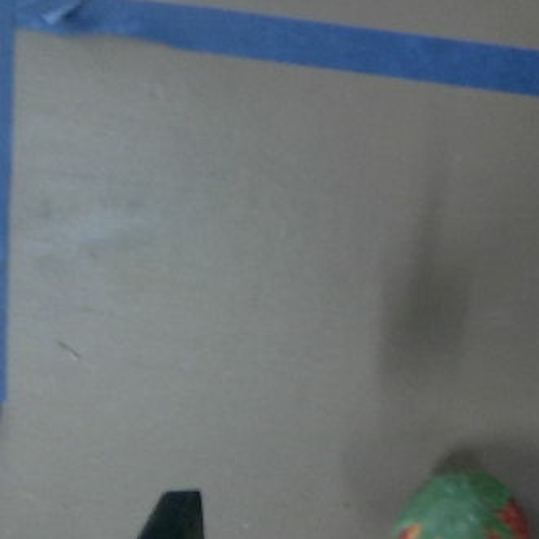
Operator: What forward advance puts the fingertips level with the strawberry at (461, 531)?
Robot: 1.1 centimetres
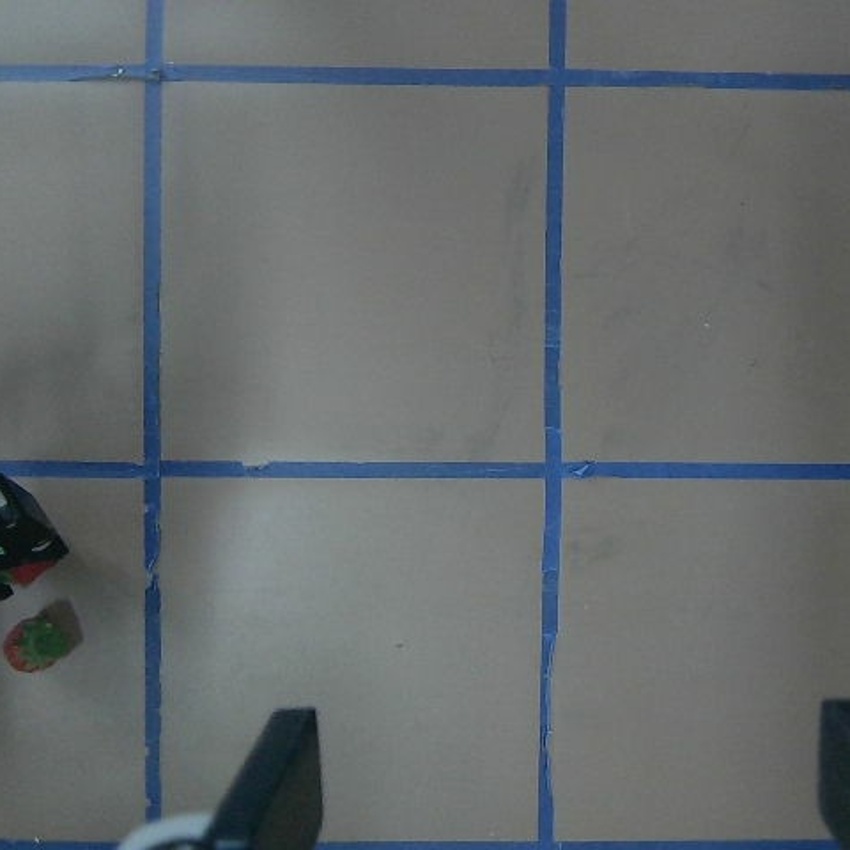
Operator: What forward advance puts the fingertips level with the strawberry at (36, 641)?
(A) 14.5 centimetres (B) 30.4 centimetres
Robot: (B) 30.4 centimetres
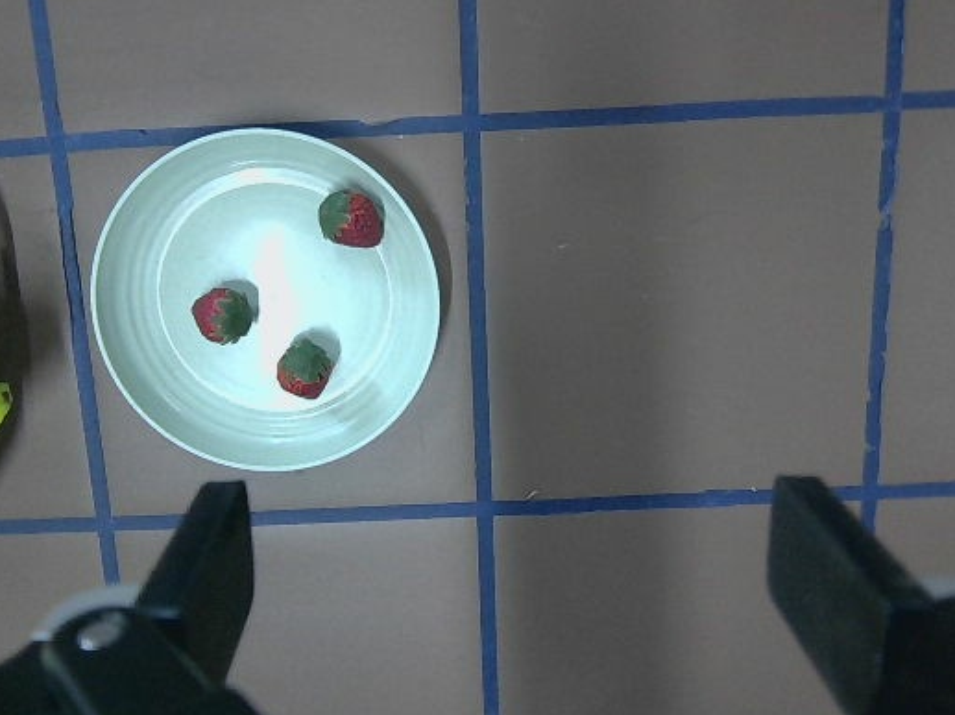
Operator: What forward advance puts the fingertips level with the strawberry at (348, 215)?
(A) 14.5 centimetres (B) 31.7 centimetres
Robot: (B) 31.7 centimetres
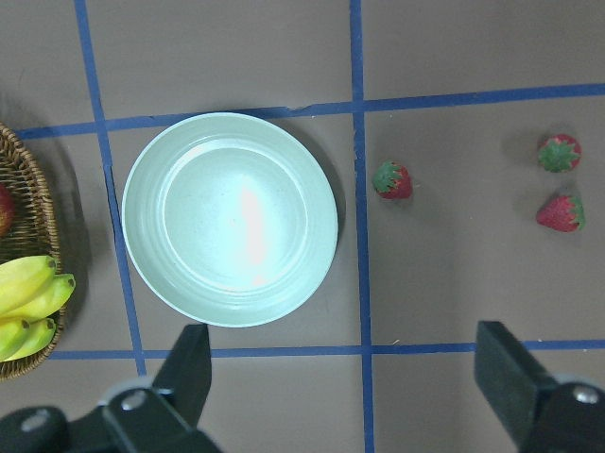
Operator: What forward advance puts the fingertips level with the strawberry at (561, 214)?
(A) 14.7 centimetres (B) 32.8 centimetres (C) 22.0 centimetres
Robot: (C) 22.0 centimetres
